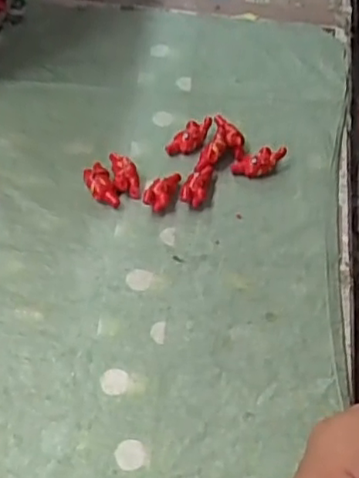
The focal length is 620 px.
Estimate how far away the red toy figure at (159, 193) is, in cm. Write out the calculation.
Edge pixels: (161, 177), (161, 214)
Actual span ≈ 2.7 cm
Span in pixels = 214 - 177 = 37 px
Distance = focal length · actual span / span in pixels = 620 · 2.7 / 37 = 45.2 cm
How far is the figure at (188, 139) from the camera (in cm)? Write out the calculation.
Edge pixels: (171, 156), (211, 117)
Actual span ≈ 4.3 cm
Span in pixels = √((211 - 171)² + (156 - 117)²) = 56 px
Distance = focal length · actual span / span in pixels = 620 · 4.3 / 56 = 47.6 cm
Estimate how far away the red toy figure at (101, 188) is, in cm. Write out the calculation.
Edge pixels: (95, 162), (116, 208)
Actual span ≈ 3.6 cm
Span in pixels = √((116 - 95)² + (208 - 162)²) = 51 px
Distance = focal length · actual span / span in pixels = 620 · 3.6 / 51 = 43.8 cm
